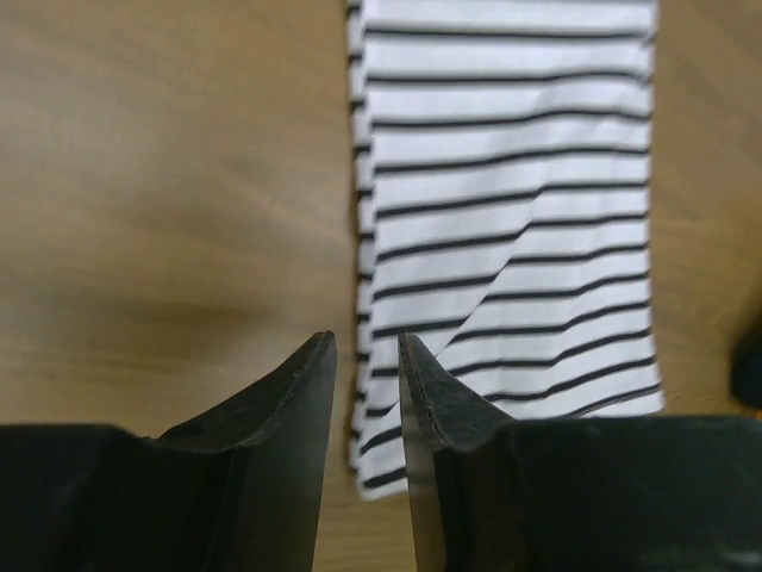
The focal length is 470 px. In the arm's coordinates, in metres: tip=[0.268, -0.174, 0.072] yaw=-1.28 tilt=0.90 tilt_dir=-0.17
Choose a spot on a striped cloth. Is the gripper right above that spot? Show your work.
Striped cloth: pixel (501, 112)
Spot straight below the gripper: (302, 316)
Gap right in the image: about 0.096 m
Gap up in the image: about 0.093 m
Image right, in the arm's axes = (cos(yaw), sin(yaw)) = (cos(-1.28), sin(-1.28)) = (0.287, -0.958)
Image up, in the arm's axes = (-sin(yaw), cos(yaw)) = (0.958, 0.287)
Move = gap right * image right + gap up * image up = 0.096 * (0.287, -0.958) + 0.093 * (0.958, 0.287) = (0.117, -0.065) m
Target = tip + move = (0.268, -0.174) + (0.117, -0.065) = (0.385, -0.239) m
Distance to move = sqrt(0.117^2 + (-0.065)^2) = 0.134 m
Lined up (within 0.02 m)? 0.134 >= 0.02, so no
